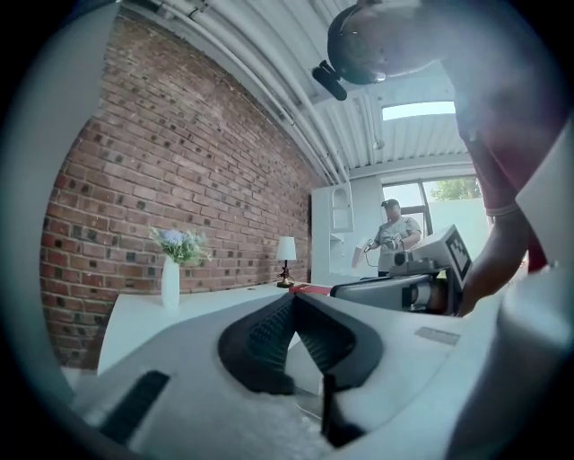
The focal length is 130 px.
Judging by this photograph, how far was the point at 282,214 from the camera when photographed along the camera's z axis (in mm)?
1341

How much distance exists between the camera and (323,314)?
79 millimetres

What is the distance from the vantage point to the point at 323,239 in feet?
5.484

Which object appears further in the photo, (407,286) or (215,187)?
(215,187)

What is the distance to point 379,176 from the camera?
2447mm

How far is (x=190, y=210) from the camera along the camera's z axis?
2.101ft

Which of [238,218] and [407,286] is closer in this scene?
[407,286]

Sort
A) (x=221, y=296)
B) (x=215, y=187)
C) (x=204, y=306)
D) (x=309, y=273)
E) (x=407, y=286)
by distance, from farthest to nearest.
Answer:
(x=309, y=273)
(x=215, y=187)
(x=221, y=296)
(x=204, y=306)
(x=407, y=286)

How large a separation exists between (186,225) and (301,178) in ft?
4.988

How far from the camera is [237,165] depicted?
91.4 centimetres

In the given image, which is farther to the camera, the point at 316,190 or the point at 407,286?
the point at 316,190

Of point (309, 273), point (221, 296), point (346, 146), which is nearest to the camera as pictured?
point (221, 296)

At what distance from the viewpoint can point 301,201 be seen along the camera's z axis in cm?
172.1

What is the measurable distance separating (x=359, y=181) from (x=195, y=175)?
2.992 metres

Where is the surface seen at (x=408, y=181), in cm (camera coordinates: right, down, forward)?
(260.4, -104.0, 230.4)

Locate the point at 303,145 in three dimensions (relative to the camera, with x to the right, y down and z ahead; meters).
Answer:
(0.212, -1.231, 1.785)

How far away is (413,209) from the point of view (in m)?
2.224

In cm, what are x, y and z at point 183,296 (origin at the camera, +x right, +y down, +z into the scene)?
(-52.0, 33.2, 52.9)

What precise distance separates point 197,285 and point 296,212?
1222 mm

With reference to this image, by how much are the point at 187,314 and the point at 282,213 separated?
3.639ft

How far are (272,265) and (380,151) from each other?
9.000 feet

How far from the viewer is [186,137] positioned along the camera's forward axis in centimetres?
59.0

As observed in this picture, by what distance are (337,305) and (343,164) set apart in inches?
122.22
